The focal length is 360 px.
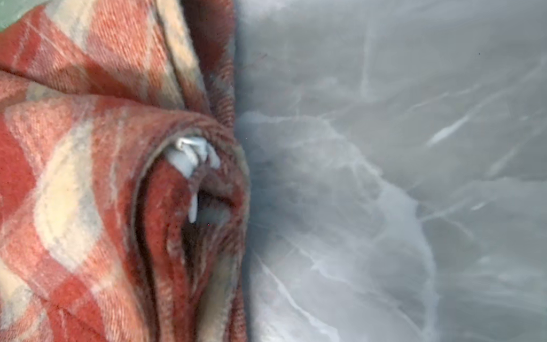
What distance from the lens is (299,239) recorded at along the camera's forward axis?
140 mm

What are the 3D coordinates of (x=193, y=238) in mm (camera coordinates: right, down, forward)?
(-27, 21, 117)

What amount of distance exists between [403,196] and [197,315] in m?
0.076

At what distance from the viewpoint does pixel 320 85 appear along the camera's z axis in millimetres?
141

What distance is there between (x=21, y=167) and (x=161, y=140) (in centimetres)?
7.9

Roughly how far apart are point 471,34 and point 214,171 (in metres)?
0.084

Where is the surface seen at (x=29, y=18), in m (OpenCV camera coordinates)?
(-0.125, -0.075, 0.164)

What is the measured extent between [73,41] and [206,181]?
98 millimetres

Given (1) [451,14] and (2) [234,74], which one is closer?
(1) [451,14]

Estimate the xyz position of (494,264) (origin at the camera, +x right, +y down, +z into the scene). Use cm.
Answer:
(5.9, 2.5, 12.3)

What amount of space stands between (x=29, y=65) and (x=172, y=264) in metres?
0.136

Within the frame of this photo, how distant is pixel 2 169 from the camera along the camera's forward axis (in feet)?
0.449

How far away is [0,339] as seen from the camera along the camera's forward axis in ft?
0.506

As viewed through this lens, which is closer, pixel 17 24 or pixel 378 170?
pixel 378 170

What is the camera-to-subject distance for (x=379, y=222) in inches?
5.22

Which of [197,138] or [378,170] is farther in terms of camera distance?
[378,170]

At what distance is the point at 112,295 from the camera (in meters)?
0.111

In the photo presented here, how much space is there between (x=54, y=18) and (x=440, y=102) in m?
0.162

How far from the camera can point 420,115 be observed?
5.16 inches

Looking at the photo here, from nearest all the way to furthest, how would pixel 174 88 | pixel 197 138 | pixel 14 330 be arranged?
pixel 197 138 < pixel 174 88 < pixel 14 330

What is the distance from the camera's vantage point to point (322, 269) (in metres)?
0.137

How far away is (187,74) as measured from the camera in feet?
0.427

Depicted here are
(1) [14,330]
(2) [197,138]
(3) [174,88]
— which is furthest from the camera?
(1) [14,330]
